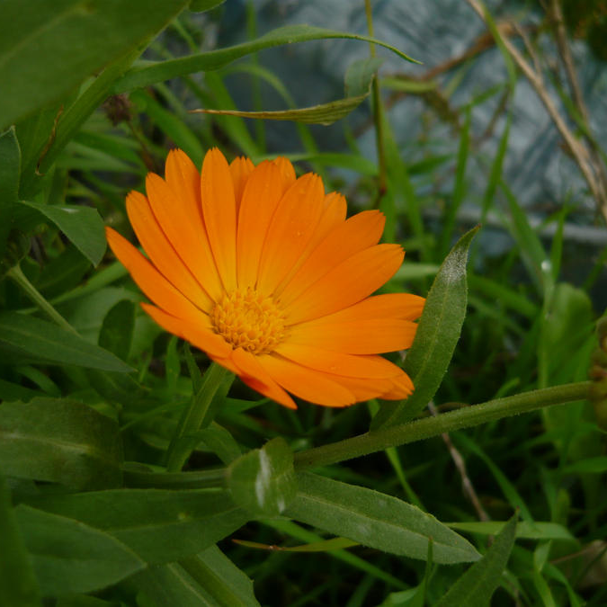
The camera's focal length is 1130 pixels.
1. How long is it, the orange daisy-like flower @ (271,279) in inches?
2.1
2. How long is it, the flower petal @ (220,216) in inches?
0.9
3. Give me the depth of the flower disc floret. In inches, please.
7.3
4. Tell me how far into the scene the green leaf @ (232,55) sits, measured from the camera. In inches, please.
7.4
